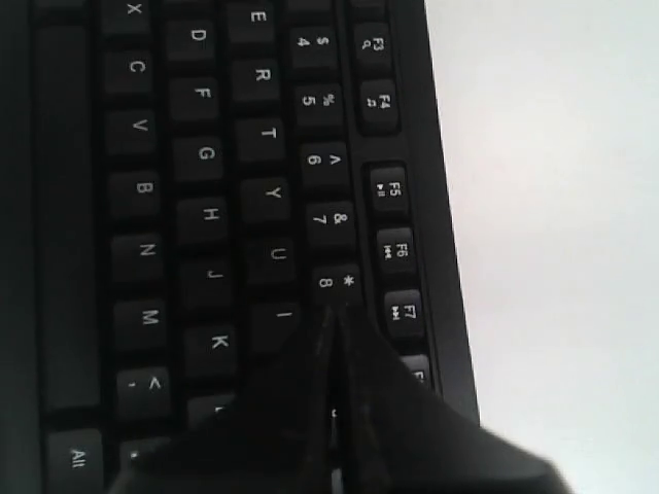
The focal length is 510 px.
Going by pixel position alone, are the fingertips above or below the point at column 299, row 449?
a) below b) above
b
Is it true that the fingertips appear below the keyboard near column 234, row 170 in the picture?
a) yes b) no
a
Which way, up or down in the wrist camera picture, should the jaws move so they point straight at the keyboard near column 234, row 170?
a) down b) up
b
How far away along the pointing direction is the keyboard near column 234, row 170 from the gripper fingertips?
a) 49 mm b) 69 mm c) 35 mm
a
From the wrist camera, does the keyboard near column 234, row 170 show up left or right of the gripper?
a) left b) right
a
